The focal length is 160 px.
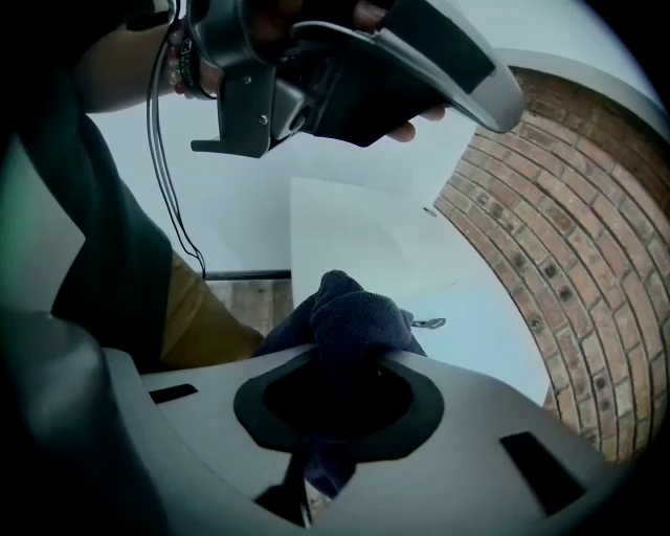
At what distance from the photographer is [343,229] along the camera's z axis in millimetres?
319

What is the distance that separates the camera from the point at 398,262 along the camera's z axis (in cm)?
29.4

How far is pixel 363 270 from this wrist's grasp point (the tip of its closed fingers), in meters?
0.163

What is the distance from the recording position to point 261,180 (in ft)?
1.739

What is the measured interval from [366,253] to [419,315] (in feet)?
0.450

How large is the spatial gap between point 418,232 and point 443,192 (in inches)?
14.68

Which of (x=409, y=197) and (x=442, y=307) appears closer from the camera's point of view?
(x=442, y=307)

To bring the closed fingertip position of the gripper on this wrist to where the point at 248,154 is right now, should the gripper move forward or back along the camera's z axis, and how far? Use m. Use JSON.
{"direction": "back", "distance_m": 0.030}

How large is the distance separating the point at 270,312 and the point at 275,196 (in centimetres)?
71.1

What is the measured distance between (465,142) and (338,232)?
655 millimetres

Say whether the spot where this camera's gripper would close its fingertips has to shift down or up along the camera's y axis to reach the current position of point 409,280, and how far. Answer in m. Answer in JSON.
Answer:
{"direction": "up", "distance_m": 0.029}

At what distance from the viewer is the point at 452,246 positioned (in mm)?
415

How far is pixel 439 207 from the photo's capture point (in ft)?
1.989

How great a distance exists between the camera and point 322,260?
0.816ft

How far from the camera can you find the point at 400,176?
1.747ft

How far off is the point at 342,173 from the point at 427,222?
1.096 ft

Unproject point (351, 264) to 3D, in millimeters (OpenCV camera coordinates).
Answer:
(21, -3, 258)

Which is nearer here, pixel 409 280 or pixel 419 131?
pixel 409 280

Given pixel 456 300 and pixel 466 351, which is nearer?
pixel 466 351

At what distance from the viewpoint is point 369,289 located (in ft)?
0.765

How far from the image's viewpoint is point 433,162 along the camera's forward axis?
1.620 feet

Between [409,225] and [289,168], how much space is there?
17.55 inches

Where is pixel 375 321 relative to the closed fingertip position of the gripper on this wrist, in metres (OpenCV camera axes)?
(0.029, -0.019, -0.015)

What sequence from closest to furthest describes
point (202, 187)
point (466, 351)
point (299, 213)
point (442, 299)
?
1. point (466, 351)
2. point (442, 299)
3. point (299, 213)
4. point (202, 187)

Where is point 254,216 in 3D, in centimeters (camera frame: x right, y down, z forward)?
(-38.2, -23.0, 66.0)

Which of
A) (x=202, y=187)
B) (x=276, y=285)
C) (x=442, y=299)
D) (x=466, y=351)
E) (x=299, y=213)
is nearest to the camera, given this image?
(x=466, y=351)

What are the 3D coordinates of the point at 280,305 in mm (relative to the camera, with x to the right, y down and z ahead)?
(-389, 259, 1007)
